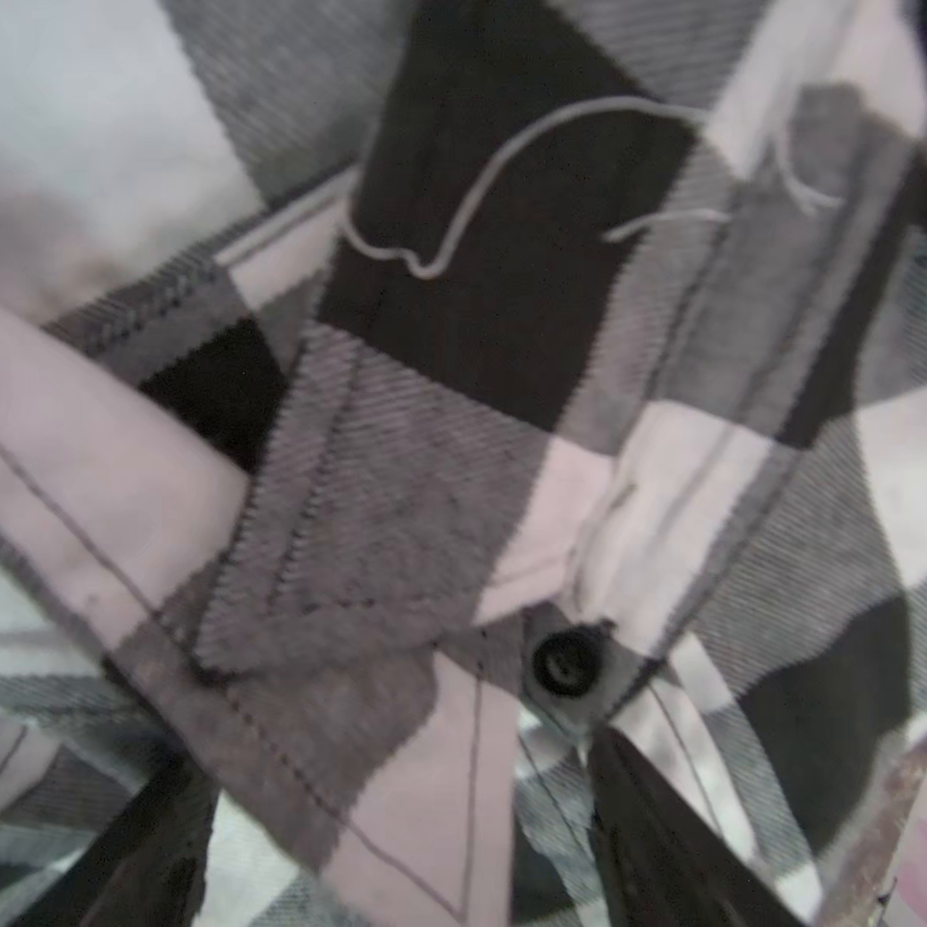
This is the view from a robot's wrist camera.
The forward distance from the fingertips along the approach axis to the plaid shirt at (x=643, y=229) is 0.014 m.
